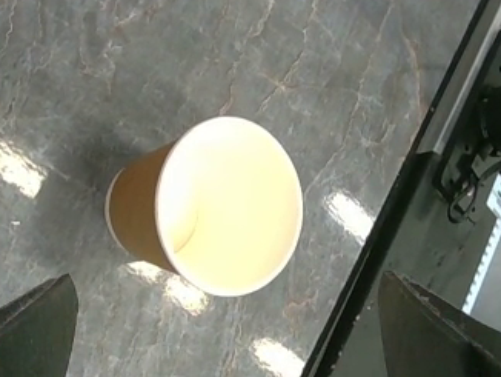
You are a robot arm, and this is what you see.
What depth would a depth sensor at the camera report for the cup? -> 38 cm.
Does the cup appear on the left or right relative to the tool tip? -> Left.
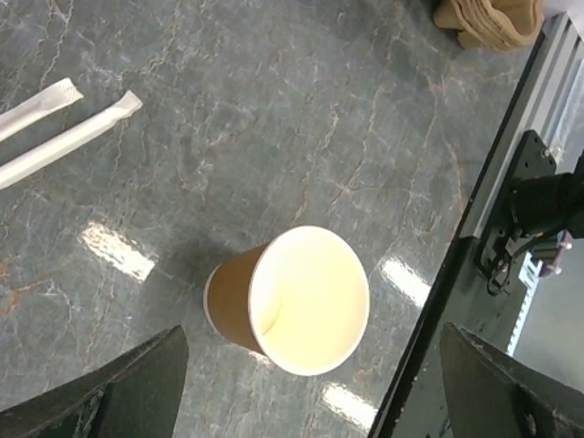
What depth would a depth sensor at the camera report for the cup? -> 39 cm.
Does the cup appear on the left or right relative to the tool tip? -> Left.
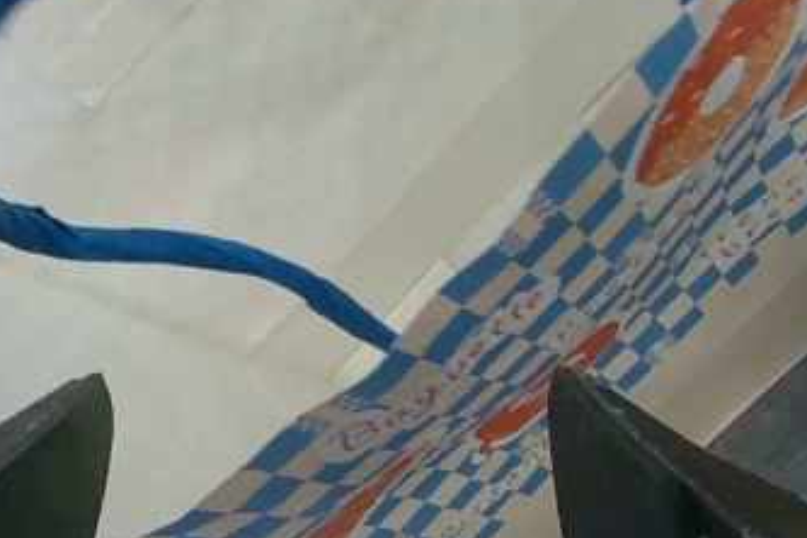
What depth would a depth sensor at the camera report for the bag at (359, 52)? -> 35 cm.
